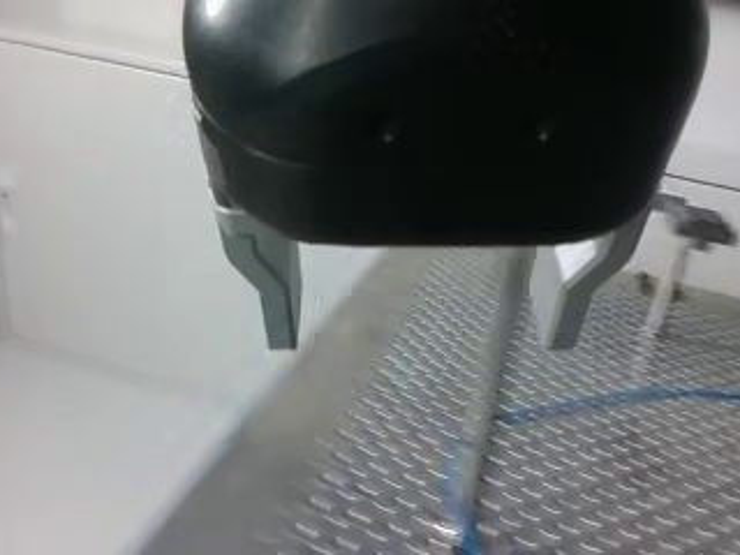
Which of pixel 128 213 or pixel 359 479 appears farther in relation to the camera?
pixel 128 213

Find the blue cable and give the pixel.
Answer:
(620, 401)

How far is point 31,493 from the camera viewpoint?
1.25 metres

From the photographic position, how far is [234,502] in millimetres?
337

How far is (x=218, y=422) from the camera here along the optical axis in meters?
1.52

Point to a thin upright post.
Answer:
(500,336)

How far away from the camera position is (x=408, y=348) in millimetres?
511

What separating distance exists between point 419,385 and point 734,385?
254 mm

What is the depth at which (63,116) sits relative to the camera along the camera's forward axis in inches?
55.62

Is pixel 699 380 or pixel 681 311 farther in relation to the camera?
pixel 681 311

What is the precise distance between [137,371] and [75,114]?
576 millimetres

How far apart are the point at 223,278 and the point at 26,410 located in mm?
493

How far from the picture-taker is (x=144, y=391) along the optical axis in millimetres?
1576

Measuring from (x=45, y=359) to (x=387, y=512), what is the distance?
4.926 feet

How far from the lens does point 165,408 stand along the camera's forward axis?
5.038 ft

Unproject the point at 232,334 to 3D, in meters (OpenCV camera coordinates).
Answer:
(-0.293, 0.121, 1.493)

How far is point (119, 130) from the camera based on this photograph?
4.553 ft

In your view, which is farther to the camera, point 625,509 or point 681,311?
point 681,311

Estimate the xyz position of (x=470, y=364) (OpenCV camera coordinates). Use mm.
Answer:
(72, 62, 503)
